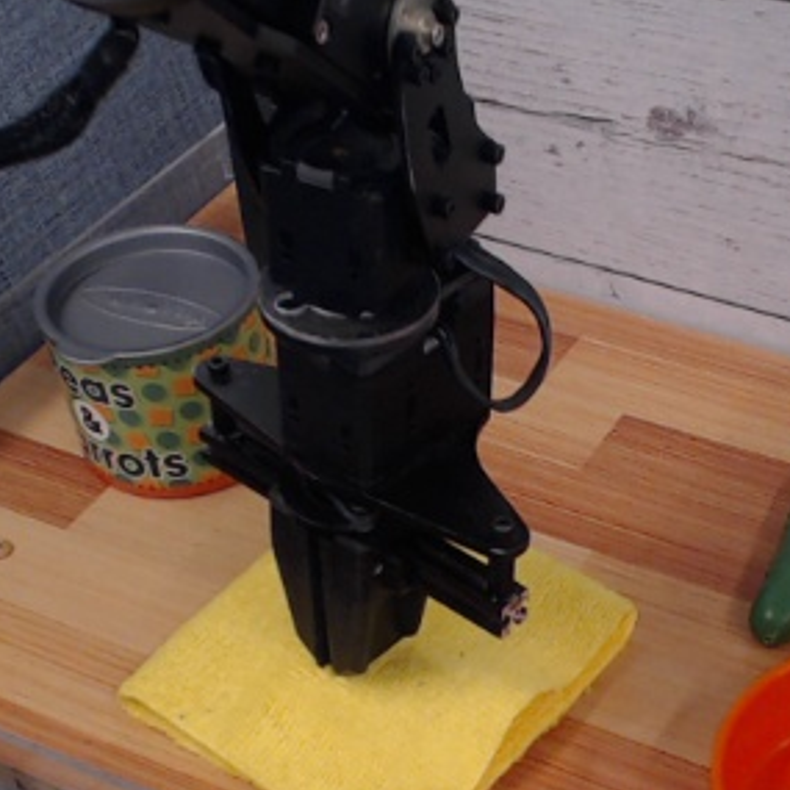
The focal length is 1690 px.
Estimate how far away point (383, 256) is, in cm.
35.0
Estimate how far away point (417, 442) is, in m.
0.397
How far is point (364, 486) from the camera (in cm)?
39.0
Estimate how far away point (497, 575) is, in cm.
39.0
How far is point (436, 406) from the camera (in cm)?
39.7
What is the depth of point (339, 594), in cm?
41.5
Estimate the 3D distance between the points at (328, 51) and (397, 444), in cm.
11.4
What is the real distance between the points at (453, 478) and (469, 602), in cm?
3.0
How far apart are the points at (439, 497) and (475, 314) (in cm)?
4.3
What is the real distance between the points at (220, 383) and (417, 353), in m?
0.064
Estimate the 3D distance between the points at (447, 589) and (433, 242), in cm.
8.7
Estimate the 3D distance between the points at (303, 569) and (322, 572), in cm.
0.8
